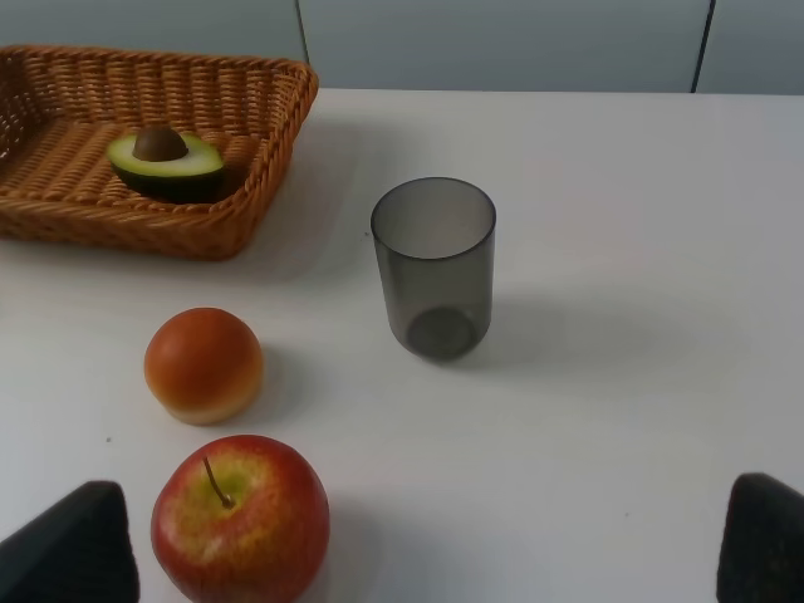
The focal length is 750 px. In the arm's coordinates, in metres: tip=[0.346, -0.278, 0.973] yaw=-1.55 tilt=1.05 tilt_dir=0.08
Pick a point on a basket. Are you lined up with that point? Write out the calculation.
Basket: at (127, 226)
Going straight down, the gripper lands: below the picture
Error right in the picture ~ -0.205 m
Error up in the picture ~ 0.295 m
Picture right, in the arm's axes = (cos(yaw), sin(yaw)) = (cos(-1.55), sin(-1.55)) = (0.021, -1.000)
Picture up, in the arm's axes = (-sin(yaw), cos(yaw)) = (1.000, 0.021)
Move = error right * picture right + error up * picture up = -0.205 * (0.021, -1.000) + 0.295 * (1.000, 0.021) = (0.291, 0.211) m
Target = tip + move = (0.346, -0.278) + (0.291, 0.211) = (0.637, -0.067) m
Distance to move = sqrt(0.291**2 + 0.211**2) = 0.359 m
Lined up (within 0.02 m)? 0.359 >= 0.02, so no
